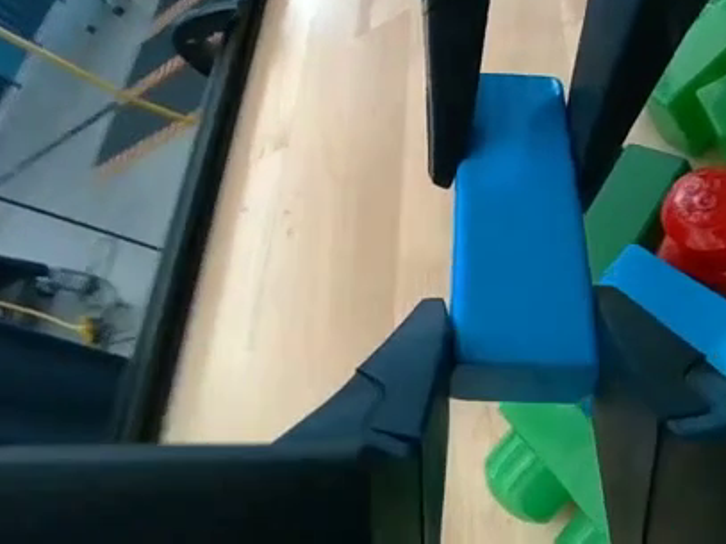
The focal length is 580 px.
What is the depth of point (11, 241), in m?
3.372
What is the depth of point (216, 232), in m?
0.376
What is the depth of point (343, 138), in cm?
33.9
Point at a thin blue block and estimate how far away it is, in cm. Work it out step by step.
Location: (519, 273)
Opposite edges: (453, 239), (584, 239)
Apparent span = 584 - 453 = 131 px
Physical span ≈ 2.3 cm
Distance from the camera = focal length * physical span / apparent span = 580 * 2.3 / 131 = 10.2 cm
